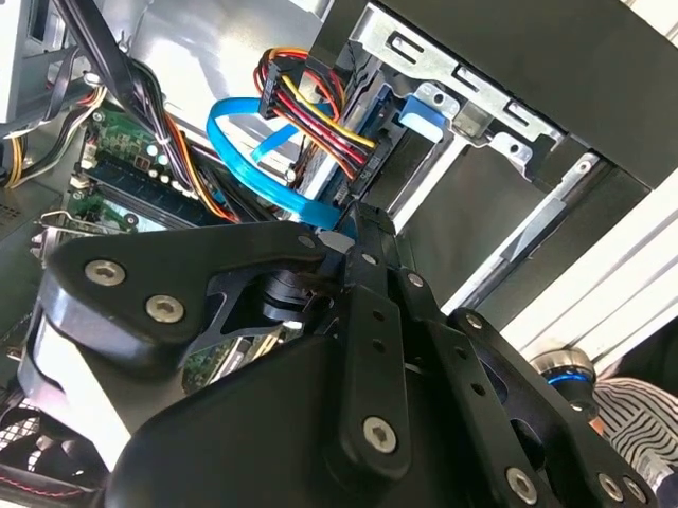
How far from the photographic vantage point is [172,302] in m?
0.076

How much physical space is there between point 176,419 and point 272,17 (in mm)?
285

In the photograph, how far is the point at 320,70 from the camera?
0.139m

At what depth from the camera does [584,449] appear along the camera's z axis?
8.8 centimetres

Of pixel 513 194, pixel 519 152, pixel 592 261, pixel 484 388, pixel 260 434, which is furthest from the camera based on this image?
pixel 592 261

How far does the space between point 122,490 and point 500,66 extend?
142mm

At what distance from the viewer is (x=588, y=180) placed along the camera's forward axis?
0.154 metres

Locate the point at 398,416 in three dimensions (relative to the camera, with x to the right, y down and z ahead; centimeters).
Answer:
(1.0, 2.8, 7.1)

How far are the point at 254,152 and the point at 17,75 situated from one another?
0.127m

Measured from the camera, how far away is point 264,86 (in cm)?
16.1

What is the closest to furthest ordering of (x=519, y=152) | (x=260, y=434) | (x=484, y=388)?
(x=260, y=434) < (x=484, y=388) < (x=519, y=152)

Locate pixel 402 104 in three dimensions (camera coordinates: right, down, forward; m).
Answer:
(0.025, -0.056, 0.159)

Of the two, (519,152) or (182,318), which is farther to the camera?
(519,152)

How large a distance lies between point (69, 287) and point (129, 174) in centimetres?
27.8

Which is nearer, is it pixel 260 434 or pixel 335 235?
pixel 260 434

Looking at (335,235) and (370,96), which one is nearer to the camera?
(335,235)

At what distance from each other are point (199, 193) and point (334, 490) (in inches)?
9.56

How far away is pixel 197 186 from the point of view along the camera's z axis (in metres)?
0.272

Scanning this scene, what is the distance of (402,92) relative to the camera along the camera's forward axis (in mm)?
153

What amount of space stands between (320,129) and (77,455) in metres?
0.325

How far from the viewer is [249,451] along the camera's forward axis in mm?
61

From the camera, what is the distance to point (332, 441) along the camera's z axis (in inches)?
2.53

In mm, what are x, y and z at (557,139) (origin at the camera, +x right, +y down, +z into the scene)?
(79, -40, 149)
